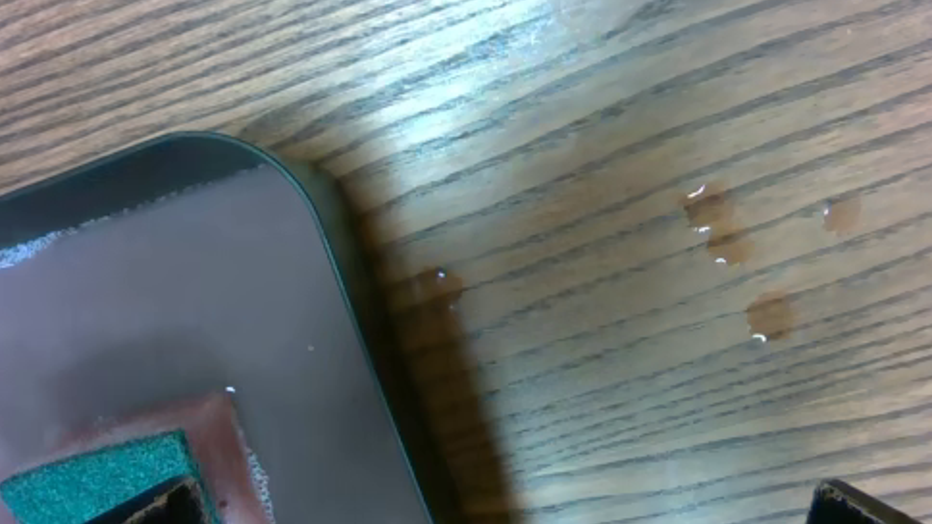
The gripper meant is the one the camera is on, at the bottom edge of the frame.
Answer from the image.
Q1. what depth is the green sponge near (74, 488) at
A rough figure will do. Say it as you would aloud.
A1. Seventeen centimetres

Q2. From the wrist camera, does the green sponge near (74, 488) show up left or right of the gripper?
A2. Left

